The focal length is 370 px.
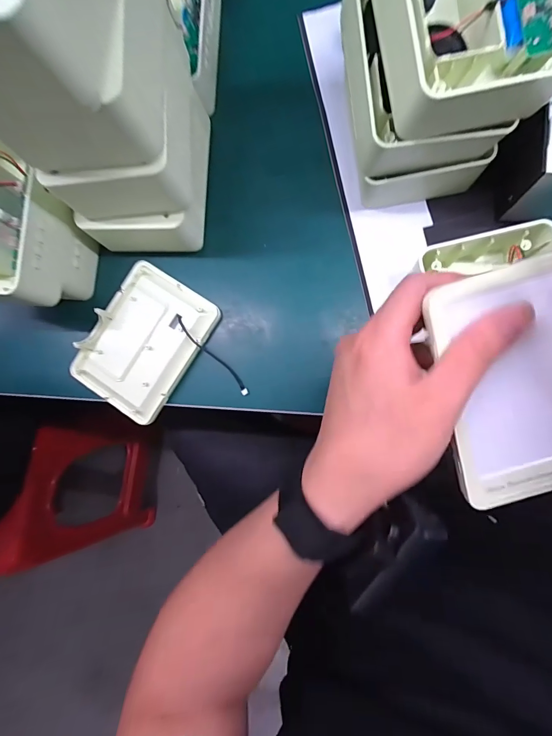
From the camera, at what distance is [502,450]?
0.212m

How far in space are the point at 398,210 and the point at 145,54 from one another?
0.775ft

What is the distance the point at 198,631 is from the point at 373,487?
0.158 m

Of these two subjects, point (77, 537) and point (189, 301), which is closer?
point (189, 301)

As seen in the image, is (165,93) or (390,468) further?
(165,93)

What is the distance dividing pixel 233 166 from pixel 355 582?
0.384 metres

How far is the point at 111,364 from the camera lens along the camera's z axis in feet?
1.176

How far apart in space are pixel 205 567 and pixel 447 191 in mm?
378

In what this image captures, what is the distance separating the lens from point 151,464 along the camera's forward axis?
103.0 centimetres

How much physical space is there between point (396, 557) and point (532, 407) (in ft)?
0.372

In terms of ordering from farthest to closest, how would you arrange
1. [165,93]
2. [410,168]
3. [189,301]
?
[189,301], [410,168], [165,93]

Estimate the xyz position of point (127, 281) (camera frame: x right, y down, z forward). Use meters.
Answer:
(-0.147, -0.086, 0.365)

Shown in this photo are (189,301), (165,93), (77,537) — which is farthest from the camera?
(77,537)

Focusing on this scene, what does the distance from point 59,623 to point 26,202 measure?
1171 millimetres

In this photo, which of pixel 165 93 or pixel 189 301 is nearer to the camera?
pixel 165 93

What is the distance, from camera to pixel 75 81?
18.6 centimetres

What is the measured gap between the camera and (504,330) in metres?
0.179

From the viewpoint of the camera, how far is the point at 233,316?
362 mm

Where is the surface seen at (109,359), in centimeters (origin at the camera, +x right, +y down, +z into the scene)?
(-16.2, -0.9, 35.9)

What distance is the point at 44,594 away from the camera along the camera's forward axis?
0.916m

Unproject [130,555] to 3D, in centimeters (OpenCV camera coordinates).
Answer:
(-43.6, 56.3, 110.6)

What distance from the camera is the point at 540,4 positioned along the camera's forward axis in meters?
0.230

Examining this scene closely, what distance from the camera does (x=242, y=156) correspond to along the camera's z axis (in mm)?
382
